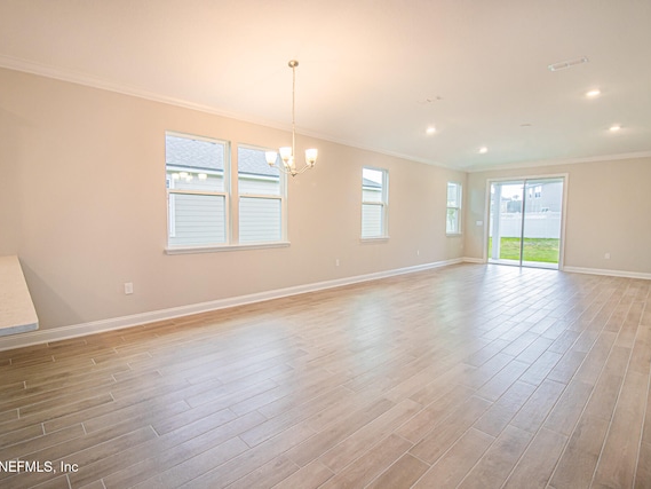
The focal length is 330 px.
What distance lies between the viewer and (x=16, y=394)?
7.43 feet

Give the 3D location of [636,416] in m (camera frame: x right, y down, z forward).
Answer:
(1.97, 1.08, 2.15)

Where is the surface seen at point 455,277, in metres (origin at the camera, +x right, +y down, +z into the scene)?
(2.75, 0.70, 7.08)

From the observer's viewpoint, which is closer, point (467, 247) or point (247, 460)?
point (247, 460)

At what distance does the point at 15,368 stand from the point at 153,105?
291 cm

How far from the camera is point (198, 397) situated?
2.27m

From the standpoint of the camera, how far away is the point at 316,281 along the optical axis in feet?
18.8

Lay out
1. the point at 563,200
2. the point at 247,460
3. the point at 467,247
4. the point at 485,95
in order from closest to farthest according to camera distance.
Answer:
the point at 247,460 → the point at 485,95 → the point at 563,200 → the point at 467,247

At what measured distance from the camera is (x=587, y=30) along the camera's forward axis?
2610mm

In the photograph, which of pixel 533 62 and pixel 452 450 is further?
pixel 533 62

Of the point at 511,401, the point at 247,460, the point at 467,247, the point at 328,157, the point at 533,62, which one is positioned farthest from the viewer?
the point at 467,247

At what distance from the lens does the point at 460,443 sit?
1842mm

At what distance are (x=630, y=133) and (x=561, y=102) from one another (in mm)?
2574

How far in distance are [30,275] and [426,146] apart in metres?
6.38

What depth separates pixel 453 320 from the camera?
4089mm

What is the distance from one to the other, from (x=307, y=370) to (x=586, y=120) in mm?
5354

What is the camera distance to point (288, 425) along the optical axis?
198 cm

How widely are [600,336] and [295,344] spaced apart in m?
3.22

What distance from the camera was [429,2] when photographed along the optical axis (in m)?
2.27

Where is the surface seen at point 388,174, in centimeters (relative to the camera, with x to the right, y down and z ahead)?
(133, -148, 706)

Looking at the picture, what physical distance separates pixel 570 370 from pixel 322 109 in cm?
385

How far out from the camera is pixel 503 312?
4463mm

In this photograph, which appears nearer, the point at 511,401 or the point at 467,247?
the point at 511,401
